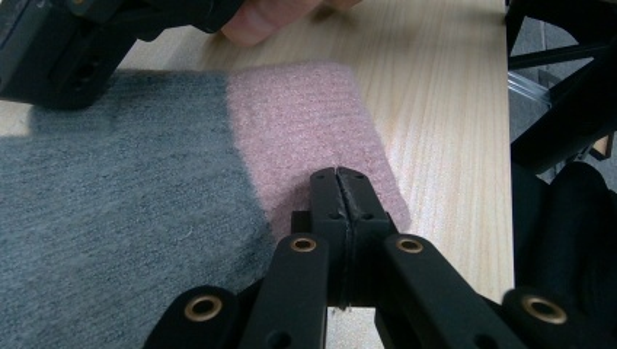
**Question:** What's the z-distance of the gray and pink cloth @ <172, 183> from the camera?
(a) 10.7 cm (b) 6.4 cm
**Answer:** (a) 10.7 cm

